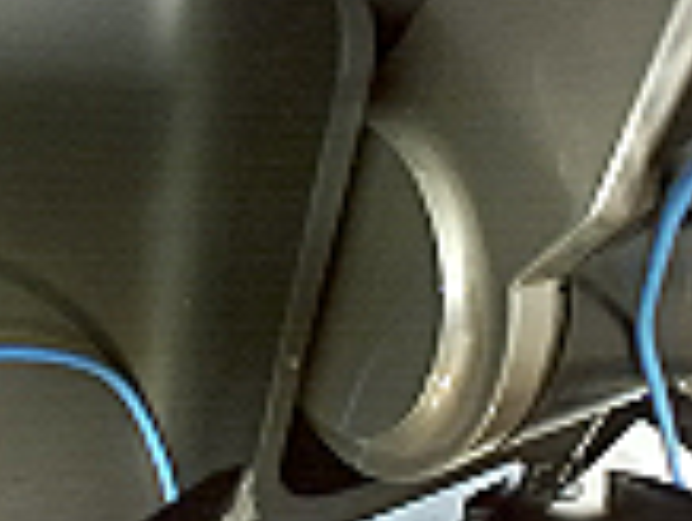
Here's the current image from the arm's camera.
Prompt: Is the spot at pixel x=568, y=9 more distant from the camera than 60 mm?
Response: Yes.

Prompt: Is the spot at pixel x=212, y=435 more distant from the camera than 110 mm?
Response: Yes.

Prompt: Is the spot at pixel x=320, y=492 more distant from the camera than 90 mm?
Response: Yes.

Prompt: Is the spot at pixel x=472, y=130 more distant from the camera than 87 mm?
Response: Yes.

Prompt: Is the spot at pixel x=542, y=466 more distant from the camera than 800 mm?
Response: No.

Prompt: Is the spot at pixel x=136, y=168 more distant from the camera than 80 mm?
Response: Yes.

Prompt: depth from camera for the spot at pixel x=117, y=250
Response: 167 mm.

